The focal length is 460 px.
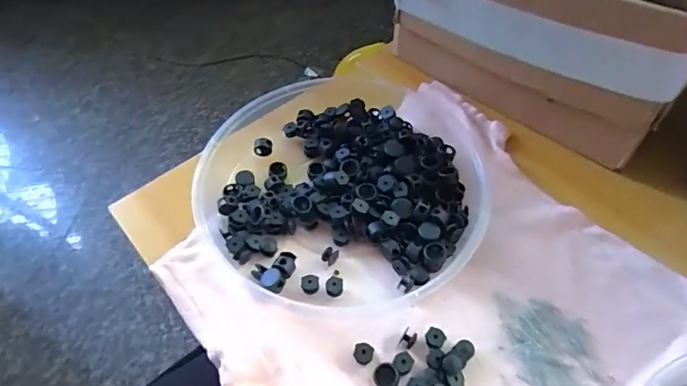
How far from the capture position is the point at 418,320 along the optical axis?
33.6cm

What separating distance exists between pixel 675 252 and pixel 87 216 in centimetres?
104.4

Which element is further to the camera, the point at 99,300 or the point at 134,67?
the point at 134,67

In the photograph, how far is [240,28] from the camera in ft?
4.635

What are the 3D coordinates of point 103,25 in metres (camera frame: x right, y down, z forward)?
(-0.721, -0.502, 1.385)

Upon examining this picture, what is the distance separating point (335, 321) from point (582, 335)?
0.176m

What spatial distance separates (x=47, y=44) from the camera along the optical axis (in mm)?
1320

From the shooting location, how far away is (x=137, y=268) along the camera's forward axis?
937 millimetres

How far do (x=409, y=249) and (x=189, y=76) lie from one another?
1134 millimetres

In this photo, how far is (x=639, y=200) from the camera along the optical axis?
1.358ft

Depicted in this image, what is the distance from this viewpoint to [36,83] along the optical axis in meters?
1.283

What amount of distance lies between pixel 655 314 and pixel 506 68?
0.781ft

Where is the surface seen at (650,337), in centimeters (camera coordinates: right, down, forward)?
(21.8, 10.2, 32.7)

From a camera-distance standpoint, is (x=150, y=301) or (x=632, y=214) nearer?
(x=632, y=214)

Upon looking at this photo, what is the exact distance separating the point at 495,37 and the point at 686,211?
22.3cm

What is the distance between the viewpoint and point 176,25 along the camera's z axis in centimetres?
139.3

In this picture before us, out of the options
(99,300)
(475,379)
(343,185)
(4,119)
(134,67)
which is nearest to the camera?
(475,379)

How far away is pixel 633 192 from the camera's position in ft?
1.363

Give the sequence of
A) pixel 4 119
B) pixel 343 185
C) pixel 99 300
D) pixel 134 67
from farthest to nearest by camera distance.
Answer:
pixel 134 67 > pixel 4 119 > pixel 99 300 > pixel 343 185

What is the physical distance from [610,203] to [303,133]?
0.293 meters

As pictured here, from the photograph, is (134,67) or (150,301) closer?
(150,301)

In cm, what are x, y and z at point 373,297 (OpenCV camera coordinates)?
(2.3, 7.9, 35.0)

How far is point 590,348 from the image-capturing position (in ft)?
1.059
